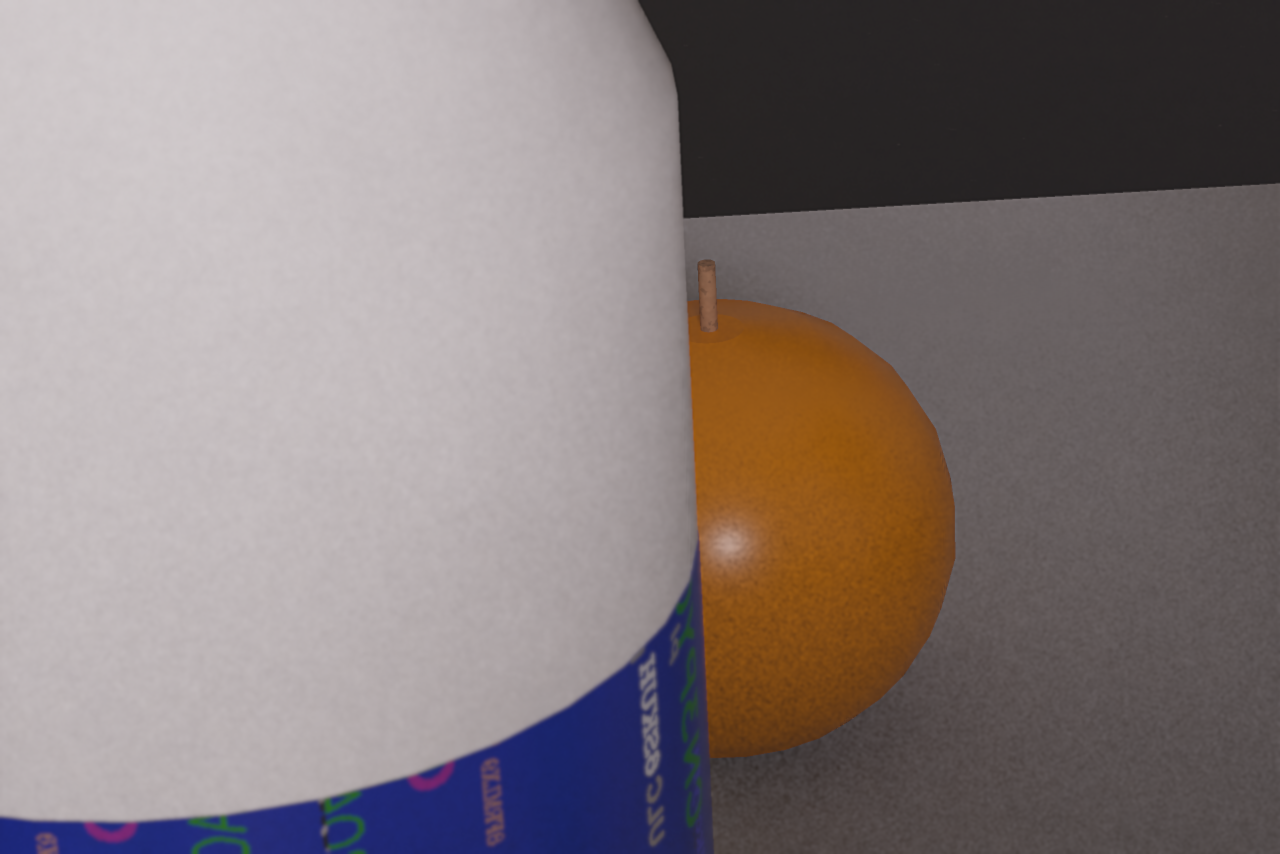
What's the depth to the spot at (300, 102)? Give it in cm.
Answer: 23.4
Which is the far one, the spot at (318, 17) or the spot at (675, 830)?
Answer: spot at (675, 830)
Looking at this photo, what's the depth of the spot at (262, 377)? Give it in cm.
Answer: 23.5
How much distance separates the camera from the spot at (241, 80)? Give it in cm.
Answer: 23.3
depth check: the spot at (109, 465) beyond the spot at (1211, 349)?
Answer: No
